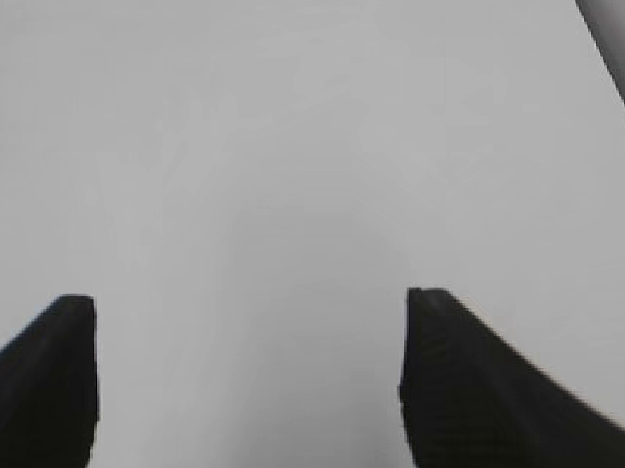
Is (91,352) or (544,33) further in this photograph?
(544,33)

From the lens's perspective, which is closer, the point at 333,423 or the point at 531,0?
the point at 333,423

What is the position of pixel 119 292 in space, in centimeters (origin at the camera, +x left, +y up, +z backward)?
(10.2, -3.1, -37.8)

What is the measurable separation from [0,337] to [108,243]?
73mm

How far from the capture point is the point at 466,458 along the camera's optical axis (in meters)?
0.10

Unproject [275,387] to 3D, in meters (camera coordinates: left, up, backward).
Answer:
(0.018, -0.075, -0.356)

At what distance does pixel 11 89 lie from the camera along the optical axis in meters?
0.45

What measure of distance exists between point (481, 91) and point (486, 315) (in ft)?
0.53

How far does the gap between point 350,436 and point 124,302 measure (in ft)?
0.44

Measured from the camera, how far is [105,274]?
0.38m

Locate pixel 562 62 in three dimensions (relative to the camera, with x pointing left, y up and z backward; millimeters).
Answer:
(-166, 114, -490)

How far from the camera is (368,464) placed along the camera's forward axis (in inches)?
13.37

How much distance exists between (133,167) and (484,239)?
0.21 meters

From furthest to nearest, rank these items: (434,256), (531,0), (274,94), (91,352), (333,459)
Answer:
(531,0) > (274,94) > (434,256) > (333,459) > (91,352)

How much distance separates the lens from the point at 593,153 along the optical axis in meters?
0.45

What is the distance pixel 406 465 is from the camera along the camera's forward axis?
0.34 metres

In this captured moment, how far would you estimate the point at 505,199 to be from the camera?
0.43 metres

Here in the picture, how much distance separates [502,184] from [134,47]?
25.3 cm

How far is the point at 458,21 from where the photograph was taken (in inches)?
19.96

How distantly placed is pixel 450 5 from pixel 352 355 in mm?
280

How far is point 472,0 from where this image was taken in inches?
20.45

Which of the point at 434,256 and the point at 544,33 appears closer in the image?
the point at 434,256

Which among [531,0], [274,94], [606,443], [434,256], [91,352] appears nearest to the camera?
[606,443]
